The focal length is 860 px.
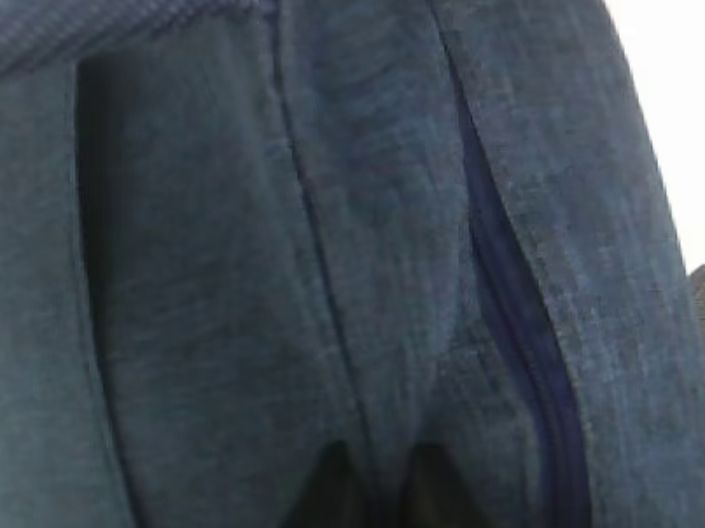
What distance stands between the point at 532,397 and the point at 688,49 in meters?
0.397

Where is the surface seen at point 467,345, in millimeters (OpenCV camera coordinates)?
(15, 11, 112)

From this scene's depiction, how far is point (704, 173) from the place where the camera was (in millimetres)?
449

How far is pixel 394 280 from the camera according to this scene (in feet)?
0.358

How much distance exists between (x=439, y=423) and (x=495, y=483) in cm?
1.1

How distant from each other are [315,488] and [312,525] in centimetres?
1.0

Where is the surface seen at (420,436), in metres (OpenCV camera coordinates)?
(0.009, 0.022, 0.110)

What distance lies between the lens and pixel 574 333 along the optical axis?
4.43 inches

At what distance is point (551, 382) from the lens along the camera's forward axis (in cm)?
11.1

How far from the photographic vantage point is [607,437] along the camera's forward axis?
11.1cm

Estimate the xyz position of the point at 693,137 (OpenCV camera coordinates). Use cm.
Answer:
(17.9, -6.6, 44.9)

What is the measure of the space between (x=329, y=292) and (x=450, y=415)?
0.073 ft

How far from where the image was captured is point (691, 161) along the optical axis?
44.7 centimetres

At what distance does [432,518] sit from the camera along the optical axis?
9.3 cm

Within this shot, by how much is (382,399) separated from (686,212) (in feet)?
1.239

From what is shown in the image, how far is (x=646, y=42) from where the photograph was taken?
0.449m

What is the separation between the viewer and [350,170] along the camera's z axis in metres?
0.111

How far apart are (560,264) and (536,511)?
0.032m
